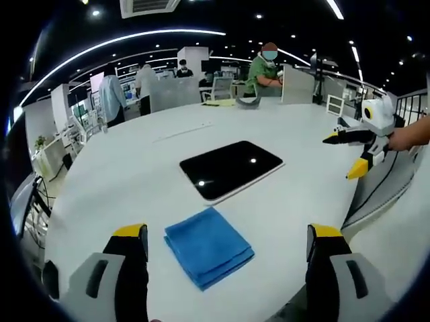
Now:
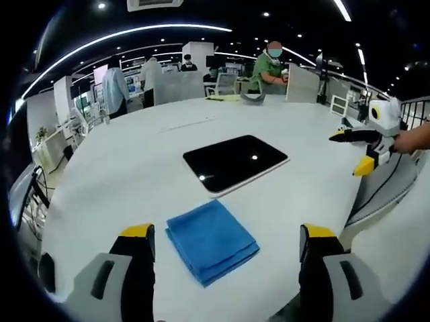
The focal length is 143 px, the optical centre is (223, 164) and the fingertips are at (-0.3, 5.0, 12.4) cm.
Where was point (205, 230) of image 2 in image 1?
[201, 237]
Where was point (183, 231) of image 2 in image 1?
[181, 238]
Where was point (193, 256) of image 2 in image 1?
[191, 262]
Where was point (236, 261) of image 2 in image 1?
[232, 266]
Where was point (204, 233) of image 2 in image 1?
[201, 240]
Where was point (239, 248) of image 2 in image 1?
[235, 253]
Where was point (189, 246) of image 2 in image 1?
[187, 253]
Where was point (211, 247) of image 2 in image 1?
[207, 253]
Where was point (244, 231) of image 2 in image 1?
[240, 237]
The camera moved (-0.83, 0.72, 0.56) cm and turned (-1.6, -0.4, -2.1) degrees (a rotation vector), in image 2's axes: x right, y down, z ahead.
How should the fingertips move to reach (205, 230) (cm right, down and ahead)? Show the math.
In image 1: (201, 237)
Lens distortion: small
Without the rotation = (201, 237) rotated by (1.6, 0.4, 2.1) degrees = (200, 231)
Parallax in x = 200 − 205 = -5 px, too small to triangulate
Estimated depth ≈ 17.8 cm
Right of the camera ≈ -2.4 cm
Down from the camera ≈ 9.0 cm
Offset = (right, down, depth) − fingertips = (-2.4, 9.0, 17.8) − (-0.3, 5.0, 12.4) = (-2.1, 4.0, 5.4) cm
Is that point where the fingertips would close? no
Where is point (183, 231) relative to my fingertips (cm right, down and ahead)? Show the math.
In image 1: (181, 238)
Lens distortion: too large to triangulate
Estimated depth ≈ 17.5 cm
Right of the camera ≈ -5.5 cm
Down from the camera ≈ 9.2 cm
Offset = (right, down, depth) − fingertips = (-5.5, 9.2, 17.5) − (-0.3, 5.0, 12.4) = (-5.2, 4.2, 5.1) cm
Is that point where the fingertips would close? no
